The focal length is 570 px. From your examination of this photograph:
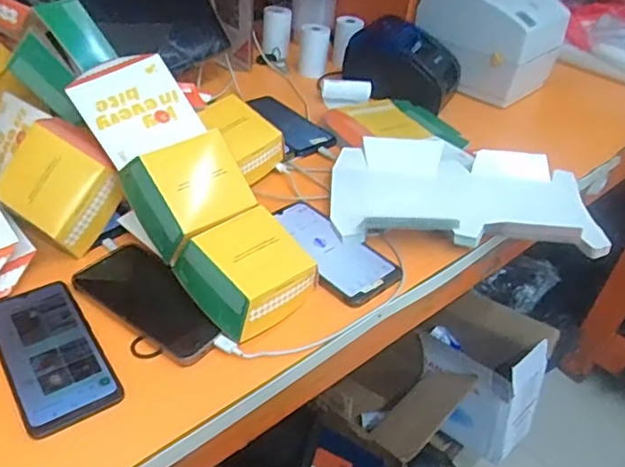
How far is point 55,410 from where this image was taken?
44.8 cm

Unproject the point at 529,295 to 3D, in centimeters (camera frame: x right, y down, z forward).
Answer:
(55.0, 15.6, 140.6)

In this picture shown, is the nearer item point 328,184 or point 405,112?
point 328,184

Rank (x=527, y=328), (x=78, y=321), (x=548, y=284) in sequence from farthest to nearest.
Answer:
(x=548, y=284)
(x=527, y=328)
(x=78, y=321)

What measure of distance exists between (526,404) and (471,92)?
589 millimetres

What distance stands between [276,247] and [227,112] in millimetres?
248

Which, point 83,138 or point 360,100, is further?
point 360,100

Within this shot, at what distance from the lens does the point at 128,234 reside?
623 millimetres

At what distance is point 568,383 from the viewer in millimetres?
1494

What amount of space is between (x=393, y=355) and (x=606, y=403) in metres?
0.680

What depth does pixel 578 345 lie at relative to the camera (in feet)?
4.749

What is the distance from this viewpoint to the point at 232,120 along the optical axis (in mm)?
721

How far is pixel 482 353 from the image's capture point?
3.846 feet

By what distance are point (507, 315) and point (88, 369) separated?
2.760ft

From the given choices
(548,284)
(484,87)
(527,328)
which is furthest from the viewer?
(548,284)

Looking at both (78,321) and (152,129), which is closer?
(78,321)

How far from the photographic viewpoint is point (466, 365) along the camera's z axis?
103.7 cm

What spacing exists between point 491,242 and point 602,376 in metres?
1.028

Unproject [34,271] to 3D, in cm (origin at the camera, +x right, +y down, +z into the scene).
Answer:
(-27.6, 3.8, 57.5)

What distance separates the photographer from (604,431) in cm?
146.3

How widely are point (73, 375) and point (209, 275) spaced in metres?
0.141

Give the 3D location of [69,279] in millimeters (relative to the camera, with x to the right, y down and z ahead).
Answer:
(-243, 47, 576)

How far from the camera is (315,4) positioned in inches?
40.60
